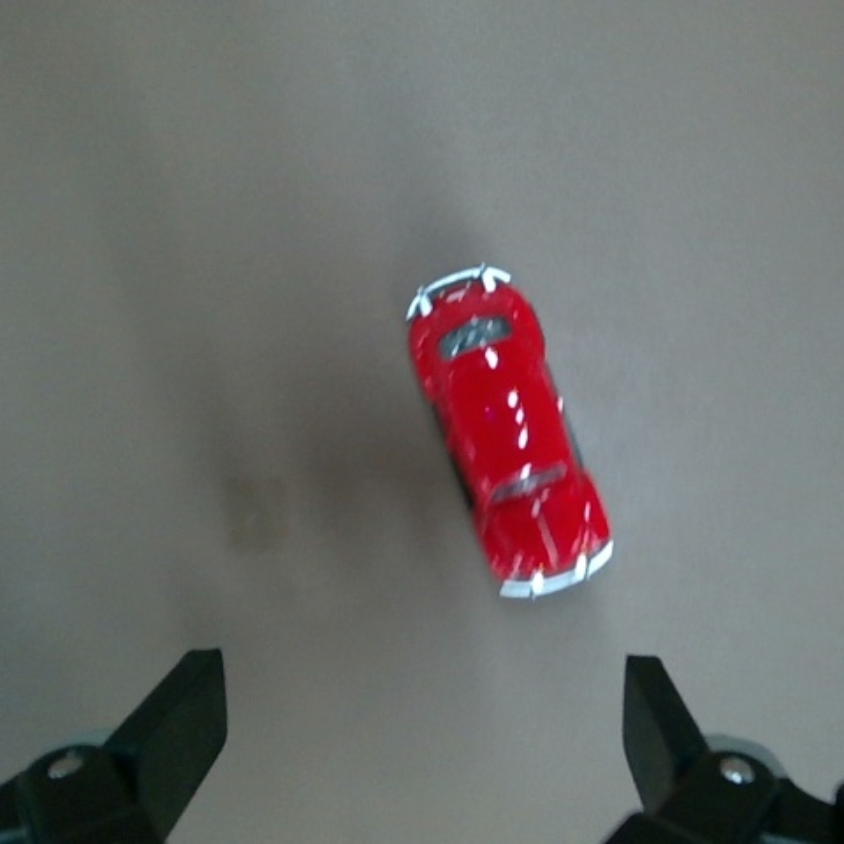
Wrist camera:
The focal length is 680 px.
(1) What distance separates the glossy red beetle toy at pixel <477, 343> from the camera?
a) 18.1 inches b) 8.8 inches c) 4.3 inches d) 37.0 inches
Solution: b) 8.8 inches
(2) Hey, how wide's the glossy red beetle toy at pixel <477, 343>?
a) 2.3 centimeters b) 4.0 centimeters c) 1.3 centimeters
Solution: b) 4.0 centimeters
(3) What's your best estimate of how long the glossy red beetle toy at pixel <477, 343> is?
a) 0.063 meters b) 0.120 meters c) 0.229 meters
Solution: b) 0.120 meters
